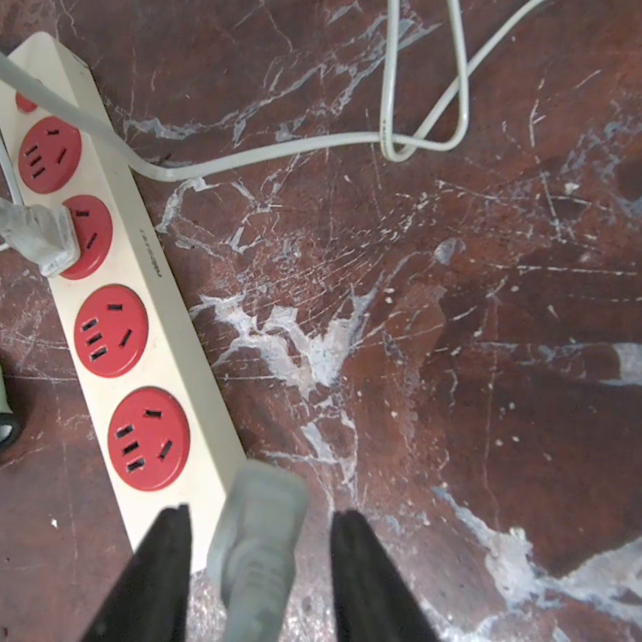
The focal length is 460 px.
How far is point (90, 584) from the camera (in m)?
0.21
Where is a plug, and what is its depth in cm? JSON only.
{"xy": [35, 227], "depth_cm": 18.7}
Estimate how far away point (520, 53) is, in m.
0.19
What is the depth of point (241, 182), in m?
0.22
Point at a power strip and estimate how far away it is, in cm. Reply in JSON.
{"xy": [166, 433], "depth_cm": 17.7}
